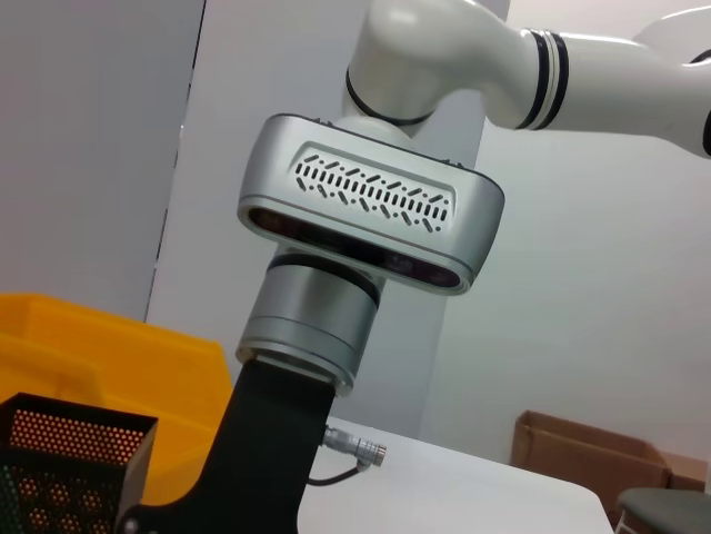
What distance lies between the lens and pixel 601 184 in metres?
2.706

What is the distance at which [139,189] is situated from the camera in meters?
0.845

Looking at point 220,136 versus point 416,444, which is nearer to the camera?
point 416,444

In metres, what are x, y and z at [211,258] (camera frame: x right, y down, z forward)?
(-0.187, -0.016, 0.926)

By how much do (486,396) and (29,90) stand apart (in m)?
2.475

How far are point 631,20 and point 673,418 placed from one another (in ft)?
5.275

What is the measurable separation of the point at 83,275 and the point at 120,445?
0.464m

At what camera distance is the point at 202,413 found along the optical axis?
0.510 m

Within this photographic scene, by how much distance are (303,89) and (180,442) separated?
0.558 meters

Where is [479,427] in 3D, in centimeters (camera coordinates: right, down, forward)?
(54.7, 65.6, 283.4)

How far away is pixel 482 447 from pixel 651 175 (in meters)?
1.291

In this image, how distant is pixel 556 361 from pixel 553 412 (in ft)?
0.696

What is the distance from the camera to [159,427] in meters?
0.515

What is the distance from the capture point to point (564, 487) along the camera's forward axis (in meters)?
0.741

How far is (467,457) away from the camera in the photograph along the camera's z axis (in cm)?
77.6

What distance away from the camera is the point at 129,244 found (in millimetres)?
850

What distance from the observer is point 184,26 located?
2.870ft

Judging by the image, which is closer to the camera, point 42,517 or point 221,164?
point 42,517

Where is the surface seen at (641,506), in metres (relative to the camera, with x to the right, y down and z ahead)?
(0.819, 0.660, 1.908)

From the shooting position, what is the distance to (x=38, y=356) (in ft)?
1.319

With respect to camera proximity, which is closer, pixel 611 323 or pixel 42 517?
pixel 42 517

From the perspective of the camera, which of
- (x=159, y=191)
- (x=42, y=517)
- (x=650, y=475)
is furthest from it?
(x=650, y=475)

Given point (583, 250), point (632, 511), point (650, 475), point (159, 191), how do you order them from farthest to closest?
1. point (583, 250)
2. point (650, 475)
3. point (632, 511)
4. point (159, 191)
